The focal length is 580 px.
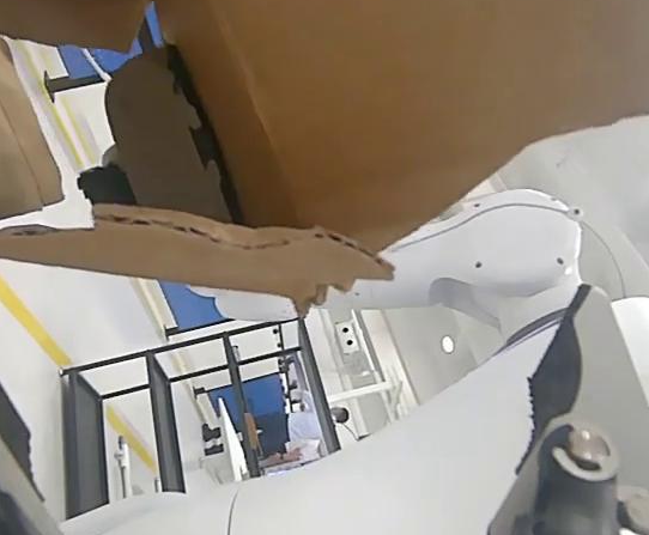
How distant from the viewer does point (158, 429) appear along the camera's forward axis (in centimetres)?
235.6

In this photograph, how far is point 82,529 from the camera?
20.35 inches

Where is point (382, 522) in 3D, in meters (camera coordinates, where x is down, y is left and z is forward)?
(0.191, -0.043, 0.434)

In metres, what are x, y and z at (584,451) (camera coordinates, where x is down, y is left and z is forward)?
(0.026, -0.036, 0.082)

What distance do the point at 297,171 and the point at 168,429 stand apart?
2.500m

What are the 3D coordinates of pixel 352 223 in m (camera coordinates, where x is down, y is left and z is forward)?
(-0.007, -0.004, 0.093)

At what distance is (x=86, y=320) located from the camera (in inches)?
116.28

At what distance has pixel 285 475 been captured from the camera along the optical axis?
0.511 meters

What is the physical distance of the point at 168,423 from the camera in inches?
94.85

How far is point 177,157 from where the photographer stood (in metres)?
0.141

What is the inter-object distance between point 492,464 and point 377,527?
9.7cm

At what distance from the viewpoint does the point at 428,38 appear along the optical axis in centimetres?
7.7

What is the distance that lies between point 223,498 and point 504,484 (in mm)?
238

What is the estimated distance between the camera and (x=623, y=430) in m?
0.094

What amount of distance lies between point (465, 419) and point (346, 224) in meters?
0.395

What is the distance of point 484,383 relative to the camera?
469 mm
